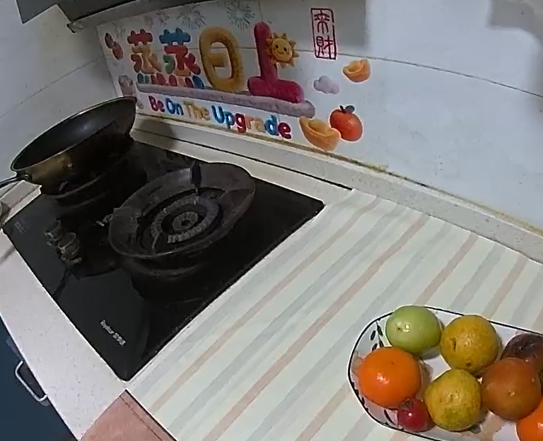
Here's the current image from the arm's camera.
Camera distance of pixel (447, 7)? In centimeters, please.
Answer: 44.8
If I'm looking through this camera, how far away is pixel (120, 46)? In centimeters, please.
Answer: 103.7
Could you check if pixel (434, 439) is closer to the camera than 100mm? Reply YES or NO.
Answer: NO
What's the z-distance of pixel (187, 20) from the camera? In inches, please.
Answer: 31.6
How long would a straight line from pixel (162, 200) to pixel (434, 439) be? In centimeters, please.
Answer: 59.4
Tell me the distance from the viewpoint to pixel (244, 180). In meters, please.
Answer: 0.712
